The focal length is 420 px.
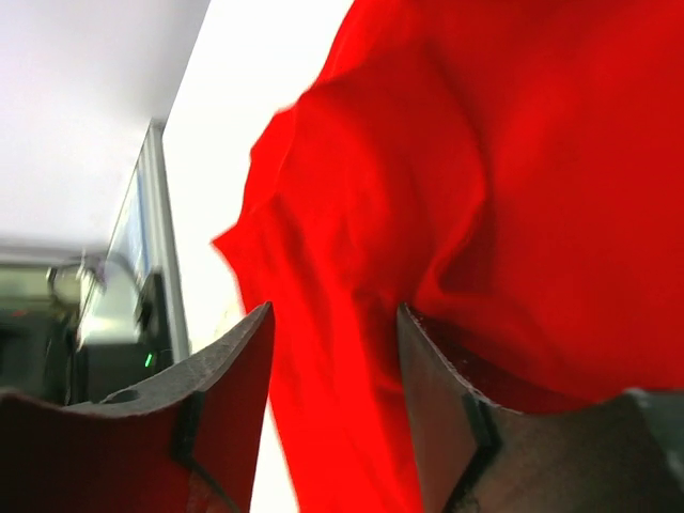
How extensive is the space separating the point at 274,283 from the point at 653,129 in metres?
0.16

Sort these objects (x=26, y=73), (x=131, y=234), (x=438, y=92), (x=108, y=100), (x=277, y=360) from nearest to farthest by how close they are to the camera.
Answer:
(x=438, y=92) → (x=277, y=360) → (x=26, y=73) → (x=108, y=100) → (x=131, y=234)

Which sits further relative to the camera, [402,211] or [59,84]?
[59,84]

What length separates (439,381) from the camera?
0.09 metres

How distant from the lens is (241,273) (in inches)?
9.52

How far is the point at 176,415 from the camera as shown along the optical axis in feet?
0.20

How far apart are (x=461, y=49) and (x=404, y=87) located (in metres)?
0.02

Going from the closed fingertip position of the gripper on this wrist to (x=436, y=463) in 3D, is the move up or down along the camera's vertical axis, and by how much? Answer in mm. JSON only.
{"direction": "down", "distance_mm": 24}

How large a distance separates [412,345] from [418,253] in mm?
34

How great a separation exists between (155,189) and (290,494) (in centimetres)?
38.8

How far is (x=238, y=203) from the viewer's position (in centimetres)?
29.6

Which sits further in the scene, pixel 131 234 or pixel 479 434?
pixel 131 234

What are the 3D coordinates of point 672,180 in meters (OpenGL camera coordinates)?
(0.072, 0.017, -0.090)

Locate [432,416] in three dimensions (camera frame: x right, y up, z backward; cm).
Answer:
(2.1, -3.6, -9.4)

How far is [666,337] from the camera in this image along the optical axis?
0.09m

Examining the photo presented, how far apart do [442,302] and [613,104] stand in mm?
69

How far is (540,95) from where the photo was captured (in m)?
0.11

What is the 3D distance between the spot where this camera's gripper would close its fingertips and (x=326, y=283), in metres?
0.03

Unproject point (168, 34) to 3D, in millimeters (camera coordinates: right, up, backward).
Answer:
(-188, 244, -453)

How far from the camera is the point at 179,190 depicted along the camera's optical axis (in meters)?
0.42

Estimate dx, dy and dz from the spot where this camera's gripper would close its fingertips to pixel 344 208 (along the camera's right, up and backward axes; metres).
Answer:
(0.004, 0.039, -0.013)

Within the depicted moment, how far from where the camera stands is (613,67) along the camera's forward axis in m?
0.10

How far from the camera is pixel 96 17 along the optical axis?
41.9cm

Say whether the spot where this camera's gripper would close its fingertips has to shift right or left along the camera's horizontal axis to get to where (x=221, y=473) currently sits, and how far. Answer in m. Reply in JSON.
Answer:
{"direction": "left", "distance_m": 0.022}

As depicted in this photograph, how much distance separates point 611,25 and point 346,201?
0.09 metres

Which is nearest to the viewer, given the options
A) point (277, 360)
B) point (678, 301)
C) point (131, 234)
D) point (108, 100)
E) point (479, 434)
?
point (479, 434)

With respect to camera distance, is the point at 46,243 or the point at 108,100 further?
the point at 46,243
